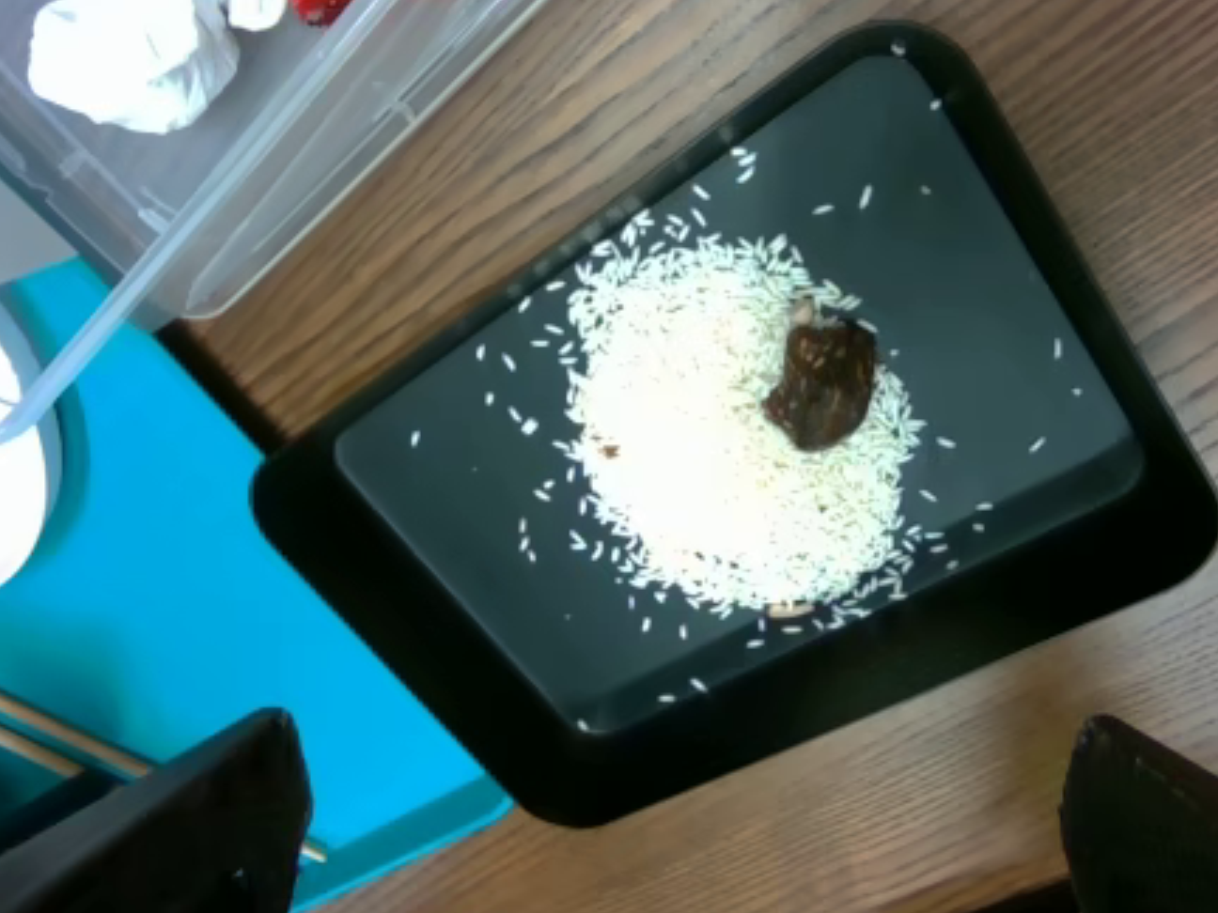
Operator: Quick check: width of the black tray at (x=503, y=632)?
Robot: 194 mm
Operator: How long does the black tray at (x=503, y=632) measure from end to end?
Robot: 274 mm
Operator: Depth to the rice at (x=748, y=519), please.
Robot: 330 mm
